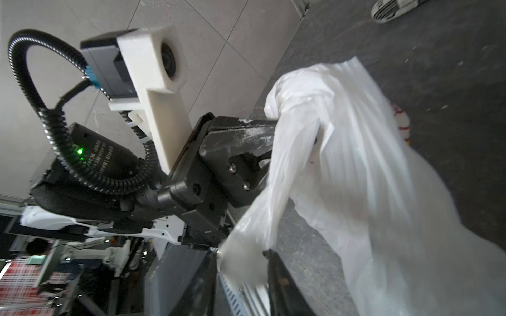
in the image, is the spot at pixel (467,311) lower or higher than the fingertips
lower
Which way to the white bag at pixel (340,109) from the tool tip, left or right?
right
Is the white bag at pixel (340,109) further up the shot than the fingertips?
yes
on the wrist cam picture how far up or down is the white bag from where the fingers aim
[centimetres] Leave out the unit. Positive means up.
+7.2
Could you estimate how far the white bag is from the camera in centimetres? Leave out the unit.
7.5
